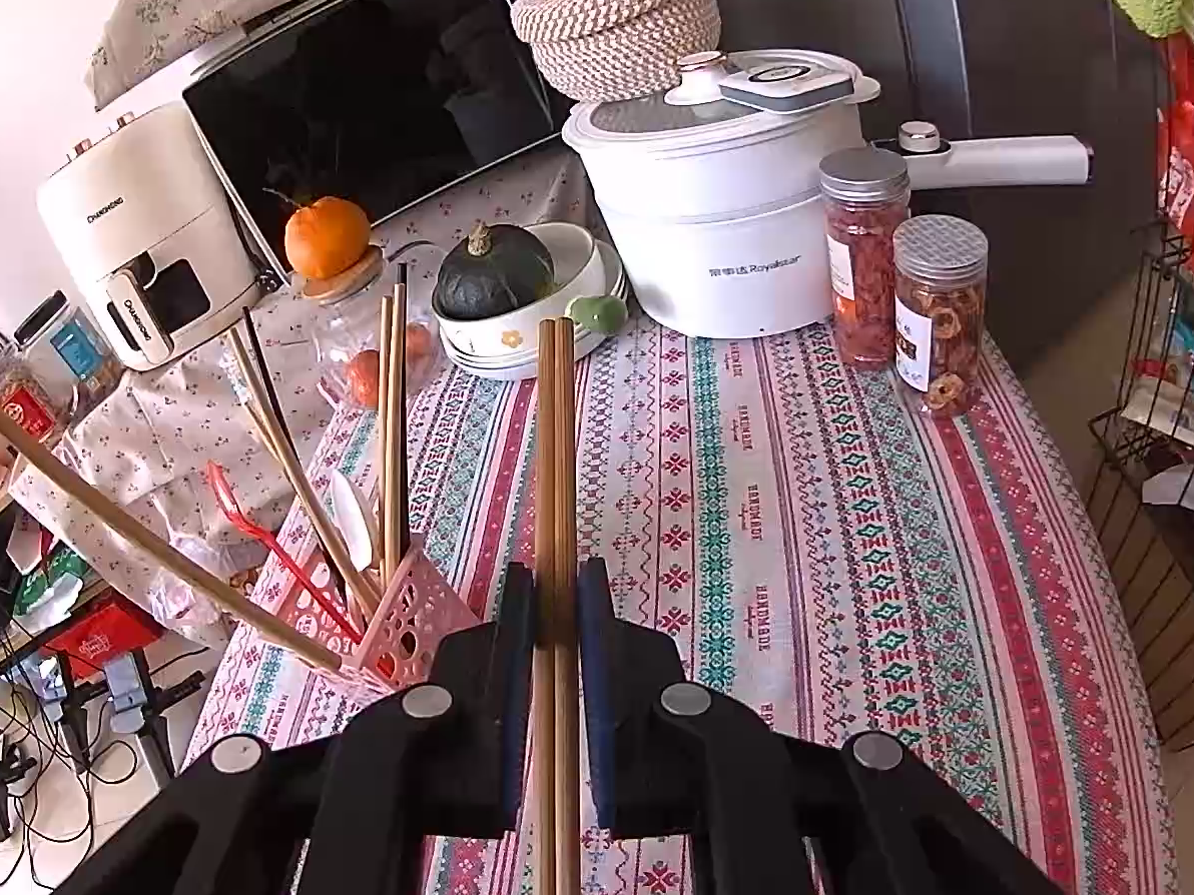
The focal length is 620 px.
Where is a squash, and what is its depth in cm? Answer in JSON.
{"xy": [503, 268], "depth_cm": 48.3}
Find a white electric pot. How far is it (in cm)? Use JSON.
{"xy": [708, 201], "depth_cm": 37.2}
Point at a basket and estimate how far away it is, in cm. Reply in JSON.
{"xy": [608, 29], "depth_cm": 38.3}
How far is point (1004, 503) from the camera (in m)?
0.285
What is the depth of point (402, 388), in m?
0.266
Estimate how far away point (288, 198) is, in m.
0.568
